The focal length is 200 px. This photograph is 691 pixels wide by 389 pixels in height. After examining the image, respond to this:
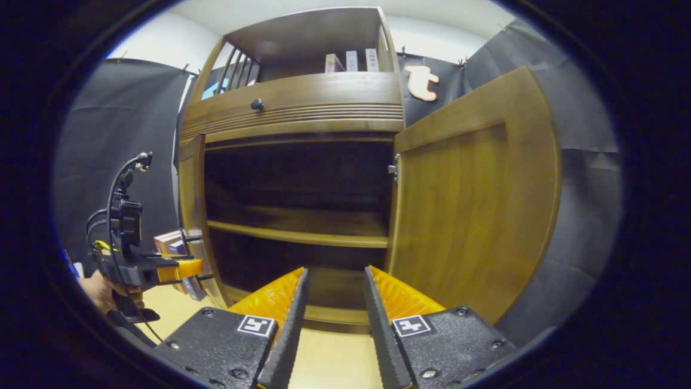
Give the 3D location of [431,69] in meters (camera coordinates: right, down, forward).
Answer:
(0.618, -0.988, 0.970)

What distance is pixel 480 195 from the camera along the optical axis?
0.384ft

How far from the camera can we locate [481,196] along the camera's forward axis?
116mm

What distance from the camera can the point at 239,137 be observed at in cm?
34.5

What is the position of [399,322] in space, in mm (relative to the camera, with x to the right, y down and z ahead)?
(24, 63, 63)

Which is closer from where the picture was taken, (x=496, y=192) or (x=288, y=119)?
(x=496, y=192)

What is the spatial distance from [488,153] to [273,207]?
69.0cm

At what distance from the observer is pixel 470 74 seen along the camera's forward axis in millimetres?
852

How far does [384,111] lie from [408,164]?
0.13 m

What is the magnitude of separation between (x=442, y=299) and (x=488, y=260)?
84 mm

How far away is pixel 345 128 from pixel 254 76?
89.2 centimetres

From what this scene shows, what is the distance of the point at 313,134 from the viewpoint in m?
0.34

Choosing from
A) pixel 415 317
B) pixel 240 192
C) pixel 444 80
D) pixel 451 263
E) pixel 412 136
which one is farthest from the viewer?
pixel 444 80

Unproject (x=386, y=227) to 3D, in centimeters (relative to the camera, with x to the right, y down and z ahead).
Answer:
(10.5, 9.6, 47.2)

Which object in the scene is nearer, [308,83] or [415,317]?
[415,317]

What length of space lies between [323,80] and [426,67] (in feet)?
3.78

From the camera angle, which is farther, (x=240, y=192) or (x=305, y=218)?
(x=240, y=192)

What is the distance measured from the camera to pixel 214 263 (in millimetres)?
200

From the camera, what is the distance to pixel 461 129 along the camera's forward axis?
0.13 metres

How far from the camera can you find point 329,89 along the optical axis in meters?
0.32

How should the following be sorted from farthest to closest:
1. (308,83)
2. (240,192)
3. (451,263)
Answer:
(240,192) > (308,83) > (451,263)

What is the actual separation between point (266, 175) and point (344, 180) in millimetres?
323

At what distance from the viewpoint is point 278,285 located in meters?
0.11
